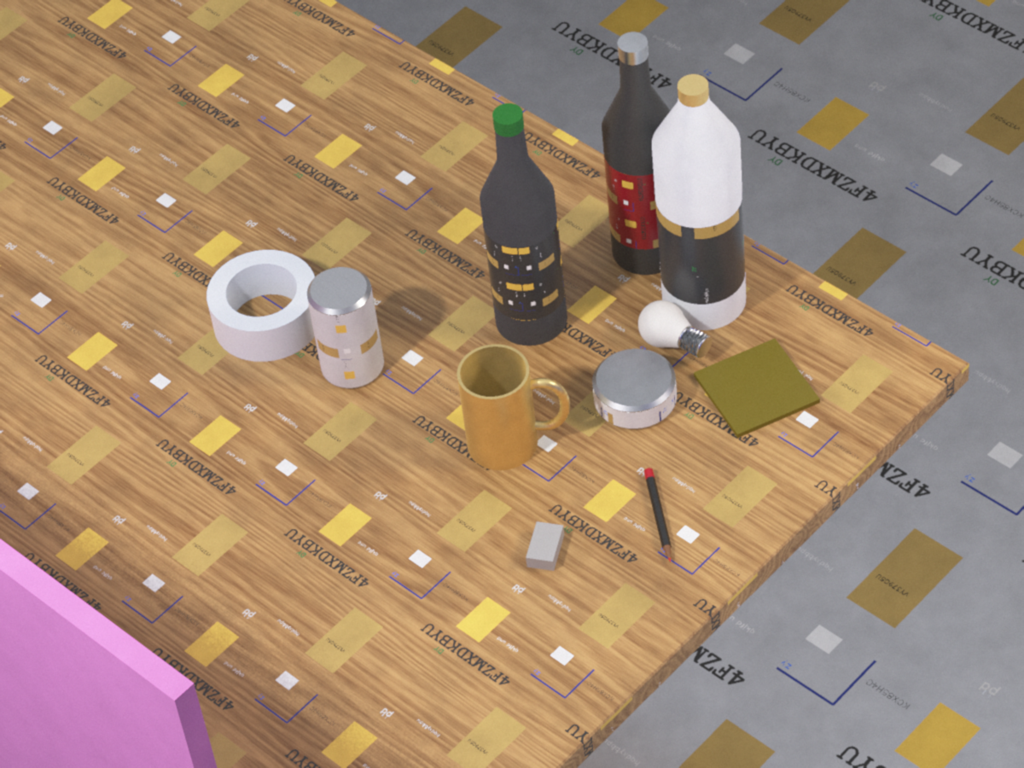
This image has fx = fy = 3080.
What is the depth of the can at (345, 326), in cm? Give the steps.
True size: about 6.5 cm
Opposite edges: (314, 333), (376, 321)
Apparent size = sqrt((376 - 314)^2 + (333 - 321)^2) = 63 px
Depth = focal length * true size / apparent size = 3080 * 6.5 / 63 = 317.8 cm
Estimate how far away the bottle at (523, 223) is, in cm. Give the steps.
True size: about 7.4 cm
Opposite edges: (483, 228), (556, 220)
Apparent size = sqrt((556 - 483)^2 + (228 - 220)^2) = 73 px
Depth = focal length * true size / apparent size = 3080 * 7.4 / 73 = 312.2 cm
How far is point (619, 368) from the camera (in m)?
3.14
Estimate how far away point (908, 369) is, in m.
3.16
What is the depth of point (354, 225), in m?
3.36
